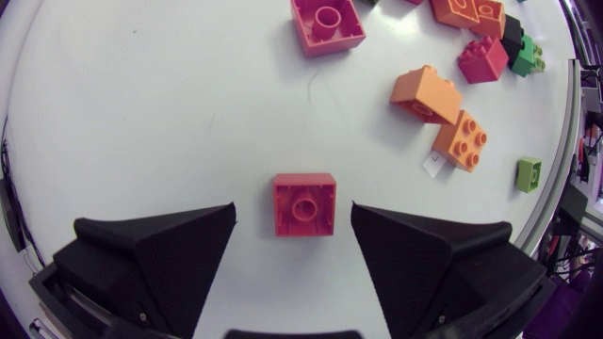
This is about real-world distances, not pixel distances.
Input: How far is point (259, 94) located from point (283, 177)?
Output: 2.0 inches or so.
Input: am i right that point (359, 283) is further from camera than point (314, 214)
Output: yes
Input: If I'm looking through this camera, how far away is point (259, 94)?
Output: Estimated at 4.7 inches.
